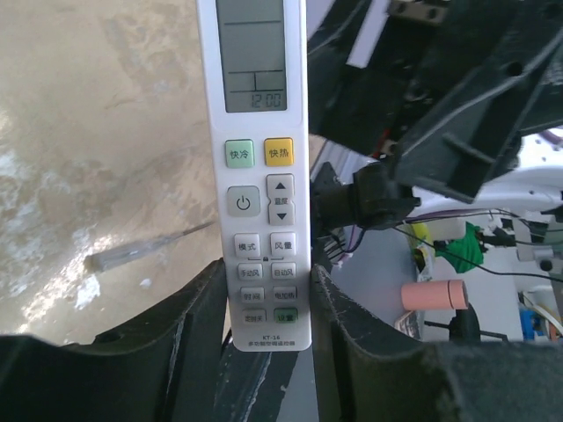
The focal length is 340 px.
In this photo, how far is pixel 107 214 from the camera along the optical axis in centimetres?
27.4

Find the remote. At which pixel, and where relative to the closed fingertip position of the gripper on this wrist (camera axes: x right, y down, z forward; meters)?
[261, 176], offset (-0.001, -0.038, -0.024)

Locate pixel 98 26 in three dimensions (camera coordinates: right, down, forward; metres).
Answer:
(-0.165, -0.164, 0.296)

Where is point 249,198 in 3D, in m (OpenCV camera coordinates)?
(-0.014, -0.006, 0.126)

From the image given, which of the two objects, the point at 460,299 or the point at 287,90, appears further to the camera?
the point at 460,299

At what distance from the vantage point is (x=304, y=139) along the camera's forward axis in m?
0.120

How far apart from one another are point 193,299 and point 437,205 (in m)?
0.417

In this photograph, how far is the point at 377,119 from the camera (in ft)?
0.681

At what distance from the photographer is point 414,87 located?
7.69 inches

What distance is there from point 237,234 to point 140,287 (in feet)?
0.638

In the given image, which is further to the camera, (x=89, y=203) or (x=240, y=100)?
(x=89, y=203)

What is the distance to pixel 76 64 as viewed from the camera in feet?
0.899

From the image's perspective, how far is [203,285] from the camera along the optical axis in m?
0.112

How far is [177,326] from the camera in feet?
0.263

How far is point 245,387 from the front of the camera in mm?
356

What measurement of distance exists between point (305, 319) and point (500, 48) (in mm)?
151

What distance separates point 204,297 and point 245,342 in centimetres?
5.6

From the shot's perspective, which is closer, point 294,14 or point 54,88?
point 294,14
